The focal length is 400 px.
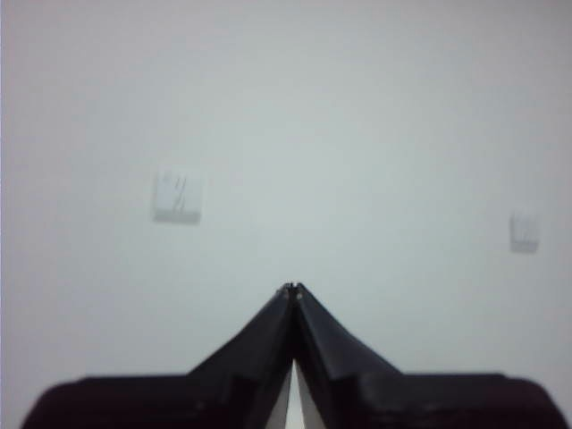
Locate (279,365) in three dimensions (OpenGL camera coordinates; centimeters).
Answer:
(-0.3, -3.5, -9.4)

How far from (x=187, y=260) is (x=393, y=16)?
67.7 centimetres

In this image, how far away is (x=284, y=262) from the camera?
76.3cm

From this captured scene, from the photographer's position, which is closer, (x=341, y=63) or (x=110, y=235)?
(x=110, y=235)

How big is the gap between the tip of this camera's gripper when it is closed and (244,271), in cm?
62.5

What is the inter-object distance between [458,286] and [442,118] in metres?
0.362

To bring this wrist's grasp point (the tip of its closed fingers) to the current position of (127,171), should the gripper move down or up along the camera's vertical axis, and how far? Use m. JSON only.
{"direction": "up", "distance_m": 0.106}

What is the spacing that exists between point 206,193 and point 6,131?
336 mm

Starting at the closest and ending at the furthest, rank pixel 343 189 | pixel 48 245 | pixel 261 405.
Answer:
pixel 261 405 → pixel 48 245 → pixel 343 189

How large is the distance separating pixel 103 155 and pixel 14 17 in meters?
0.289

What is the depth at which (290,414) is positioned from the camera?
70.5 centimetres

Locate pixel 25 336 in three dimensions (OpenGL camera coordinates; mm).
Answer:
(-411, -187, -625)

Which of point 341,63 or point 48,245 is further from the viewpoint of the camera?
point 341,63

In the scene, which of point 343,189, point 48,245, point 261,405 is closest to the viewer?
point 261,405

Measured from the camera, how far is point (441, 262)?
0.846m

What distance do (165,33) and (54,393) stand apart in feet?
2.697

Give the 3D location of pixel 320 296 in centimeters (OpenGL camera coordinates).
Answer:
(5.3, -15.5, -77.2)

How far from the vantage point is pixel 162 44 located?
2.489 feet

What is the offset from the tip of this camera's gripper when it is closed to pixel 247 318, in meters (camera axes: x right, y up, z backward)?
(-0.082, -0.155, -0.599)

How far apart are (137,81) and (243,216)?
1.013 ft

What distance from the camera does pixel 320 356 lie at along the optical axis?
3.34 inches

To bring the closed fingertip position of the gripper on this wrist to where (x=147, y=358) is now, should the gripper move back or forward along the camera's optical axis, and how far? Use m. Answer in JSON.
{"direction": "forward", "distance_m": 0.542}

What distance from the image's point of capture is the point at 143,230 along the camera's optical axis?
2.295 feet

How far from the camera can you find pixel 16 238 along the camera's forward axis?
2.122ft

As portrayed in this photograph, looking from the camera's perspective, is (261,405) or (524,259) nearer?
(261,405)

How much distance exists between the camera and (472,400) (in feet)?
0.173

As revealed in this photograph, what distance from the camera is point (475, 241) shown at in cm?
86.8
